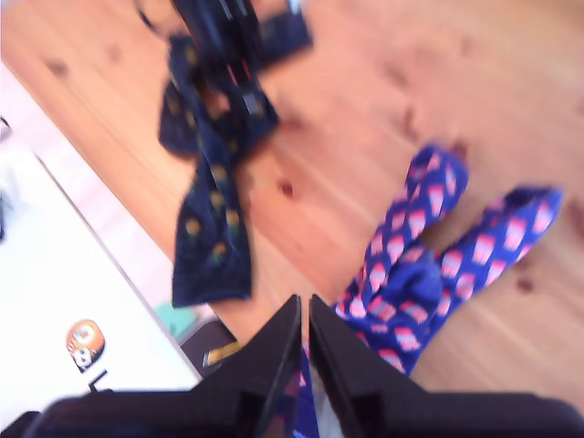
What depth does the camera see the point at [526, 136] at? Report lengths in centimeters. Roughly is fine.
43 centimeters

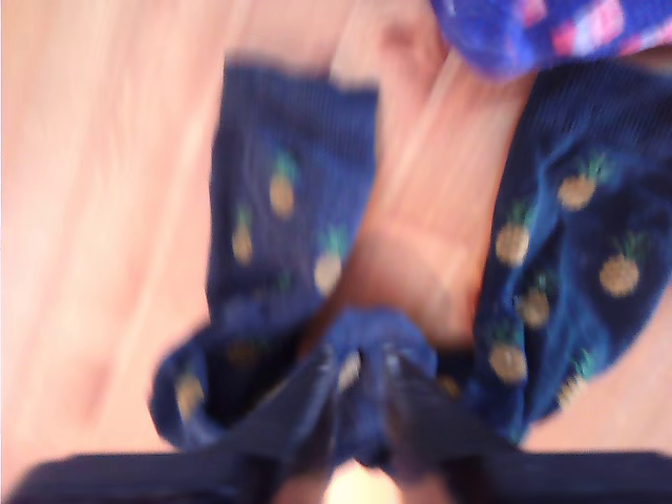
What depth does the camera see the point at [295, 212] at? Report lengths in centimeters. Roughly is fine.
20 centimeters

